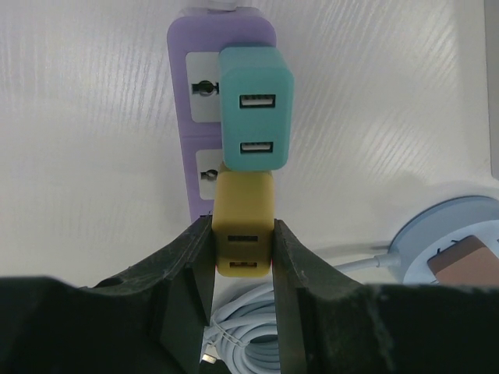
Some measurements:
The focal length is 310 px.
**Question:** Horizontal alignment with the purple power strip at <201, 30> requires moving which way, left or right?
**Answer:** left

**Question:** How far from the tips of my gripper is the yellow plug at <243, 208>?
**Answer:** 2.5 cm

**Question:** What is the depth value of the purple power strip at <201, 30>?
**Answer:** 12.7 cm

